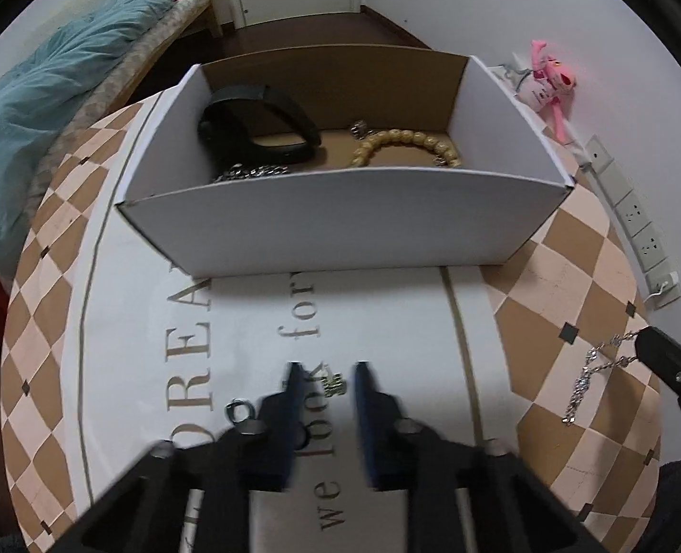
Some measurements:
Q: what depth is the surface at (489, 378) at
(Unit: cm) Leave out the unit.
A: 12.5
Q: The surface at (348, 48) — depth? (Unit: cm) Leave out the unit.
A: 13.6
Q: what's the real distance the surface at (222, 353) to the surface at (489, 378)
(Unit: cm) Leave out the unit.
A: 13.2
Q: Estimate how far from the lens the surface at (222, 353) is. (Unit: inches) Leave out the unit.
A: 5.1
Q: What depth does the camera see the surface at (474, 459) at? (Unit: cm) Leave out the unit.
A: 6.4
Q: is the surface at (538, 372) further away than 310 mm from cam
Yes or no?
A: No
